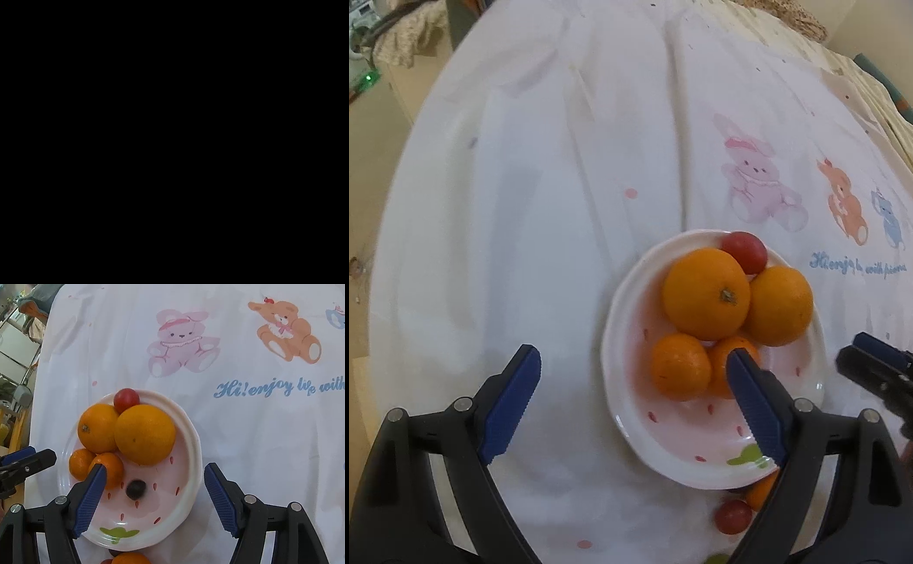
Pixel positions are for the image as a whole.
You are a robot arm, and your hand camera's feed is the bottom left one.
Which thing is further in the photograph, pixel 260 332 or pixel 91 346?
pixel 91 346

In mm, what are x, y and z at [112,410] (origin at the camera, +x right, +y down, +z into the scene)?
(-70, -15, 192)

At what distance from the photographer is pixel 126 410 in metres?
0.17

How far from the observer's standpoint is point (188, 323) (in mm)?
241

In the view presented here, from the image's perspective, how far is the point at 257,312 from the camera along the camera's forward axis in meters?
0.20

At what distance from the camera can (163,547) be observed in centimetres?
14.8

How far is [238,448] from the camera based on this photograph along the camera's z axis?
0.16 m

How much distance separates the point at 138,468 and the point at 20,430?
1.39m

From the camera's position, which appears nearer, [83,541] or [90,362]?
[83,541]

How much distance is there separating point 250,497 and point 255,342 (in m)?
0.19

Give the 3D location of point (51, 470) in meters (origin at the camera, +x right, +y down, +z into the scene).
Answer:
(-0.195, 0.077, 0.219)

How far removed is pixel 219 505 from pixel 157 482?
0.346ft

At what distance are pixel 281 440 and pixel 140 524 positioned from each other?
0.17m

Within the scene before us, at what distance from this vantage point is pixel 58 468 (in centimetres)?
20.0

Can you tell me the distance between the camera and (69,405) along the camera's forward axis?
258 millimetres

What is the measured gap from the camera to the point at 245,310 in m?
0.21

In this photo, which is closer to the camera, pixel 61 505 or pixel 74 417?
pixel 61 505
